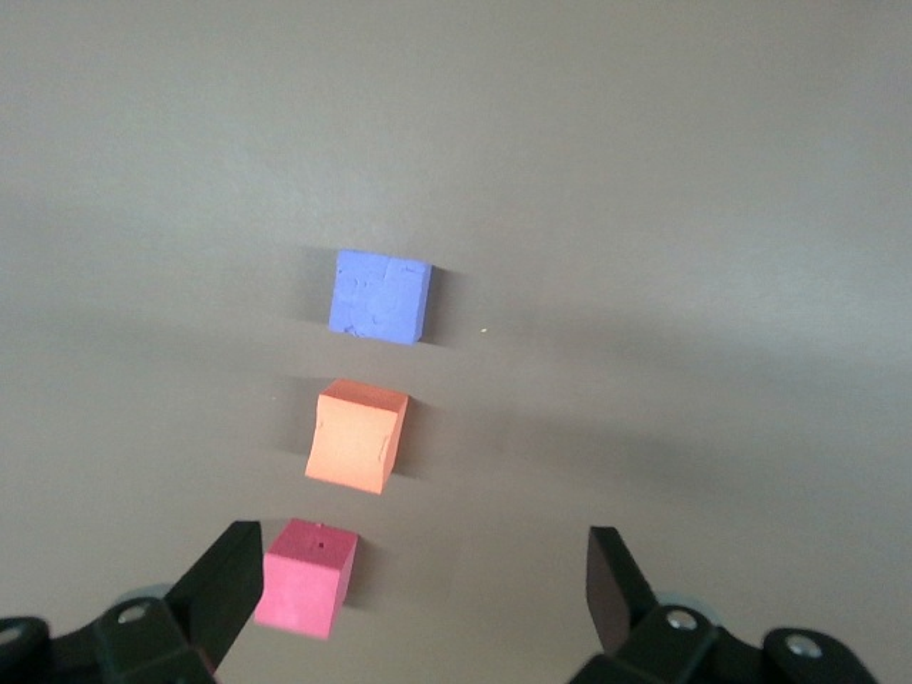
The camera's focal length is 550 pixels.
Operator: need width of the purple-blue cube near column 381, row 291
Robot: 6.4 cm
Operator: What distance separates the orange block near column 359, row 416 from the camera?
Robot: 39.3 cm
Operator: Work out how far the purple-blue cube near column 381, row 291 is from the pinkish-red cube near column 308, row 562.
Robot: 21.5 cm
